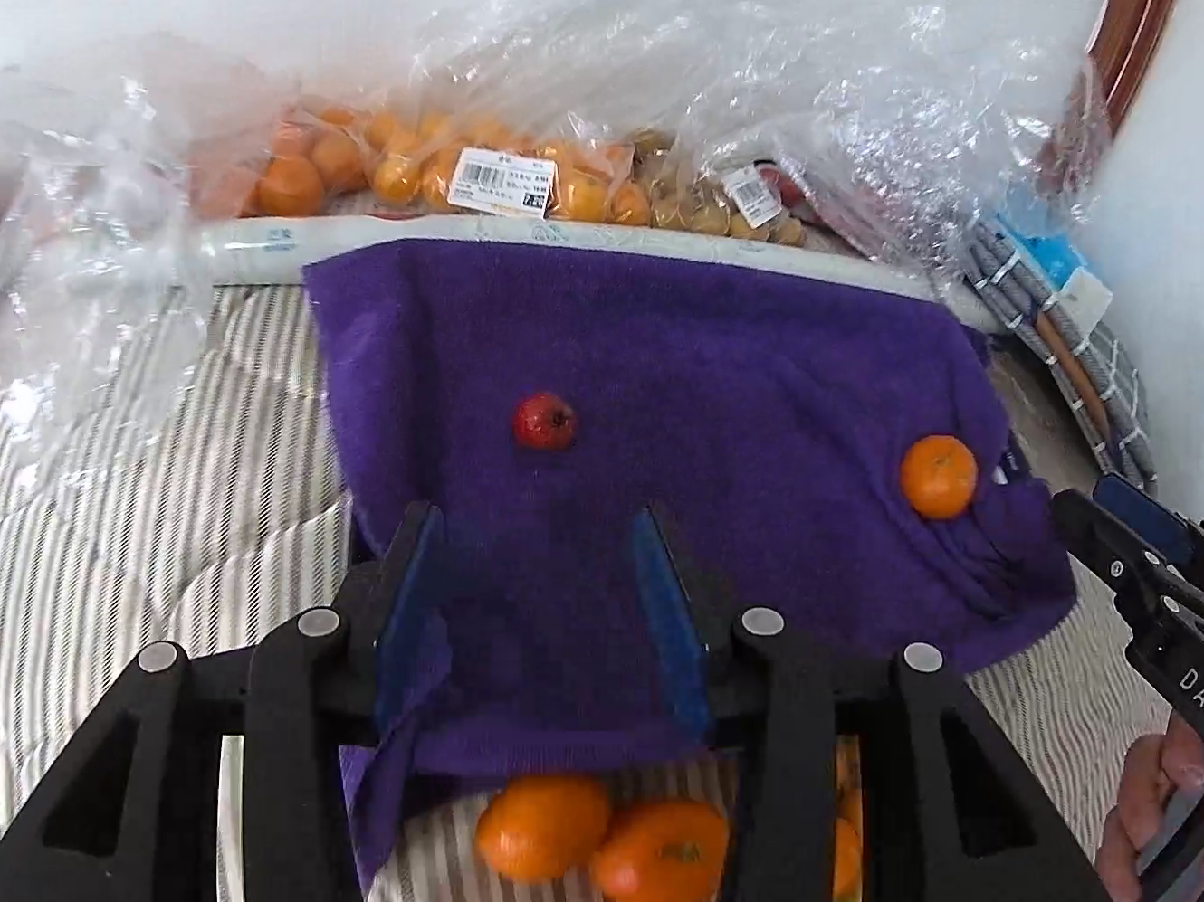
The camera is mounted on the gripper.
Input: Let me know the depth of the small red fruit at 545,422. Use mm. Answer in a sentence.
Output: The estimated depth of the small red fruit at 545,422 from the camera is 207 mm.
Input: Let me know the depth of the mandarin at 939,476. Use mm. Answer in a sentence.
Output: The estimated depth of the mandarin at 939,476 from the camera is 206 mm.
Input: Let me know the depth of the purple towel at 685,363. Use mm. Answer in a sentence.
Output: The estimated depth of the purple towel at 685,363 from the camera is 257 mm.
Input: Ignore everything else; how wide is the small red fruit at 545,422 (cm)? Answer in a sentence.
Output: Side to side, the width of the small red fruit at 545,422 is about 2.4 cm.
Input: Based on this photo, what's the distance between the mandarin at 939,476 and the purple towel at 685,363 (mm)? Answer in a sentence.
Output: From the mandarin at 939,476 to the purple towel at 685,363 it is 136 mm.
